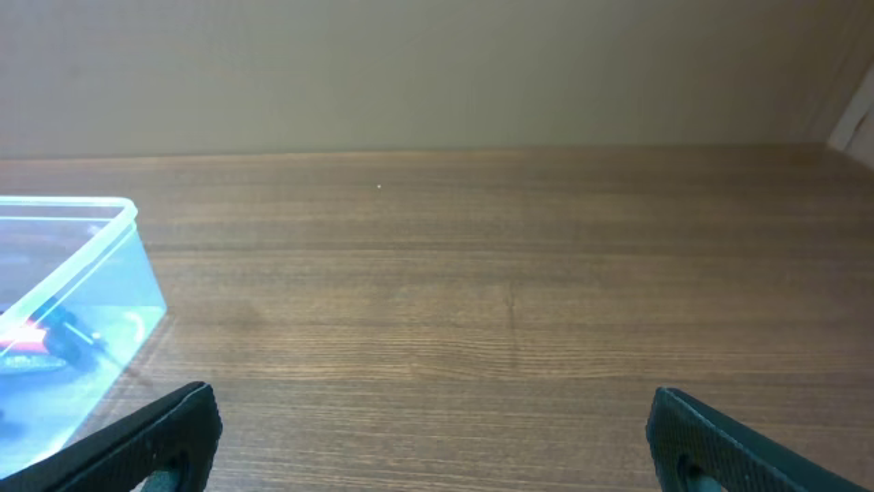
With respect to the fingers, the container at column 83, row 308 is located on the left.
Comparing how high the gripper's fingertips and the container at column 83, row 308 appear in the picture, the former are lower.
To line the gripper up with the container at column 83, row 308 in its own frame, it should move 0.21 meters left and 0.07 meters down.
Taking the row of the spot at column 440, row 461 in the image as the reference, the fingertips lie above it.
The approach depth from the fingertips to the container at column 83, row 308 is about 0.15 meters.
